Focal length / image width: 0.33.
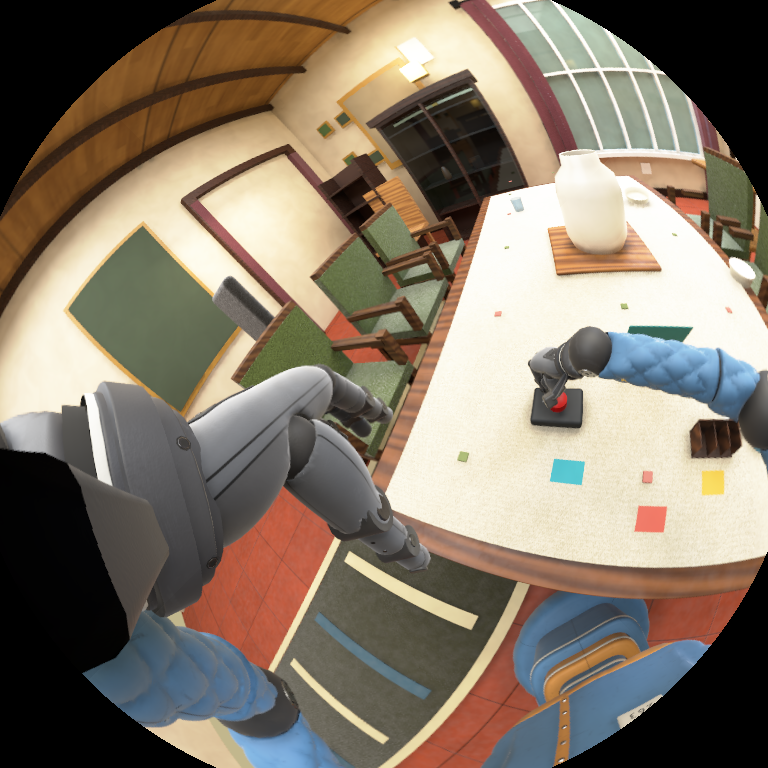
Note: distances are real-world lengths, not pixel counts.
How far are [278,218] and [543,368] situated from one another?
385.5cm

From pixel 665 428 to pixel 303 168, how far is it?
484.6 cm

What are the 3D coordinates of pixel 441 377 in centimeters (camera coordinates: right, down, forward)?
(16.9, -1.9, 73.0)

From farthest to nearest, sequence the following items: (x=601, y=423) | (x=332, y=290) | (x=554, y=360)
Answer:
(x=332, y=290) → (x=601, y=423) → (x=554, y=360)

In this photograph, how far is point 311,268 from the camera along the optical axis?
337.0 cm

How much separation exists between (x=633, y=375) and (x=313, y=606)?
1.886m

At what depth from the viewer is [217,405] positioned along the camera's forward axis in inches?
2.91

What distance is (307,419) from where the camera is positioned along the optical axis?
0.317 feet

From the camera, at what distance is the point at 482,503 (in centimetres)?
45.4

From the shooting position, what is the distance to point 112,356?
1.471 m

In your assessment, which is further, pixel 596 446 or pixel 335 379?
pixel 596 446

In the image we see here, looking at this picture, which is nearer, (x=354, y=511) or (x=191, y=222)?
(x=354, y=511)

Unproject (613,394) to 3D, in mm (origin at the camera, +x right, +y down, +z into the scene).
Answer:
(506, 23, 394)

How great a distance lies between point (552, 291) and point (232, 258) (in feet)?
10.793

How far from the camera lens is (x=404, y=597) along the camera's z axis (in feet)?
3.133

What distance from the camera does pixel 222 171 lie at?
2.070m

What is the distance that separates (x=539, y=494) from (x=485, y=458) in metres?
0.149

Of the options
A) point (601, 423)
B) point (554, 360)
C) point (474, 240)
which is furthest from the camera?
point (474, 240)

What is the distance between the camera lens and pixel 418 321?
1.369 m

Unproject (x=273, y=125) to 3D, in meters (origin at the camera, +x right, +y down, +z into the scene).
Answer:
(-1.902, -4.450, 2.381)

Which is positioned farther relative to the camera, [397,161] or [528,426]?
[397,161]

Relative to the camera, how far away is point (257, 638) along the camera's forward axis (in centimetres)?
110.0

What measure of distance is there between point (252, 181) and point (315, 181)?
3.618ft
